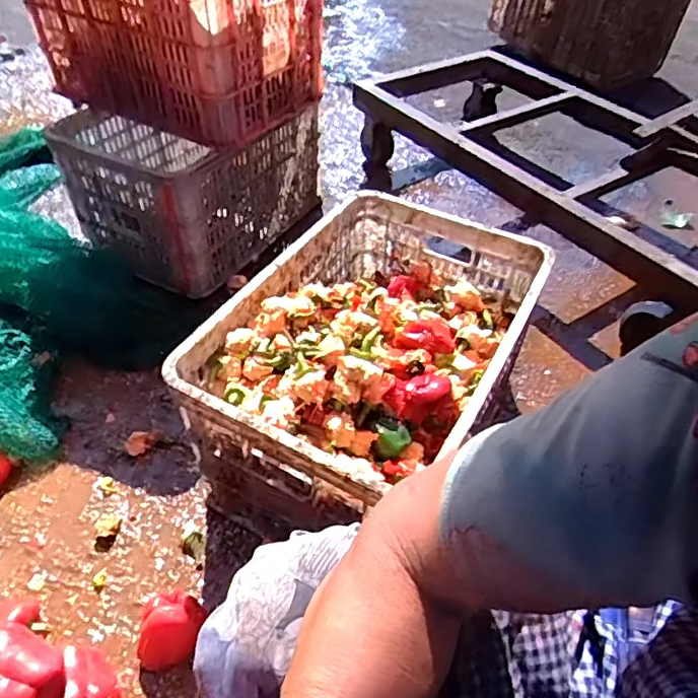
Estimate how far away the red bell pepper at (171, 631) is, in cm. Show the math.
Edges: (166, 593), (166, 670)
Actual size ~ 9.7 cm
Apparent size = 670 - 593 = 77 px
Focal length ~ 570 px
Depth = focal length * actual size / apparent size = 570 * 9.7 / 77 = 71.8 cm
